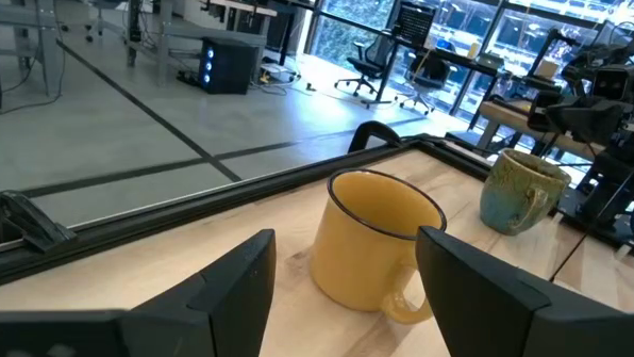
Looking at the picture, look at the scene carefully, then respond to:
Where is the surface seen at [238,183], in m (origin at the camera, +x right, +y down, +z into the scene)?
(-0.097, 0.007, 0.426)

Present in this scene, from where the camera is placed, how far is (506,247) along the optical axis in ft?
1.654

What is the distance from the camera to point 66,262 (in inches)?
10.53

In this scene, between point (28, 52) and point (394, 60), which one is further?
point (394, 60)

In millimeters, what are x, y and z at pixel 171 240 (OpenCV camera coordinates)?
(-138, 59, 324)

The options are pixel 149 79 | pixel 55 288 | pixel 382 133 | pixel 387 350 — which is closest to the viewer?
pixel 55 288

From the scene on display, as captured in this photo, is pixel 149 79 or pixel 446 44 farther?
pixel 446 44

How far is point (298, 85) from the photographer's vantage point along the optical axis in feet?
14.115

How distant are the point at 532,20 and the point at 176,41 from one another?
3.864 metres

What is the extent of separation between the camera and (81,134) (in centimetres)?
192.5

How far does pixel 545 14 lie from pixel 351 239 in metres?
4.679

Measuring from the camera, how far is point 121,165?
5.780ft

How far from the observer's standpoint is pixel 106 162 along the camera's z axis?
5.756ft

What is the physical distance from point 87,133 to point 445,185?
204.0 centimetres

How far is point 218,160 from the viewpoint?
210.4 centimetres

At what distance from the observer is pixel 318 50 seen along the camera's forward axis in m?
5.395

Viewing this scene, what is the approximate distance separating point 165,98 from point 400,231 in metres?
2.821

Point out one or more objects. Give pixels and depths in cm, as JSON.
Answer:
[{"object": "lit computer tower", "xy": [224, 64], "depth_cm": 309.4}]
